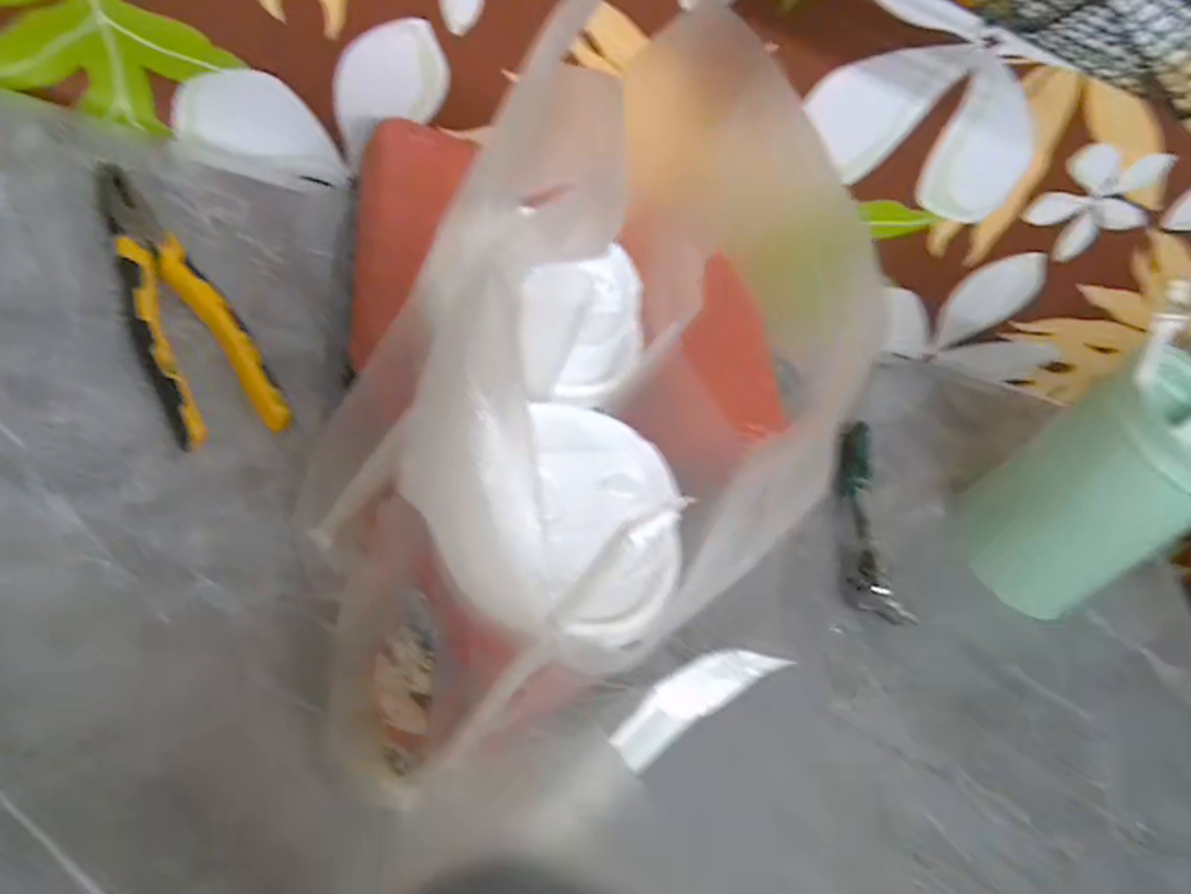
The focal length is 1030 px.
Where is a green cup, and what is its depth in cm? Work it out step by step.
Location: (1094, 499)
Opposite edges: (1060, 419), (1154, 555)
Size in the image = √((1154 - 1060)² + (555 - 419)²) = 165 px
Actual size ≈ 10.1 cm
Depth = focal length × actual size / size in the image = 1030 × 10.1 / 165 = 63.0 cm
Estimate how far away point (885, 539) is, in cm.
69.6
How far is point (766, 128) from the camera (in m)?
0.35
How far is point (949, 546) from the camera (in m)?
0.72
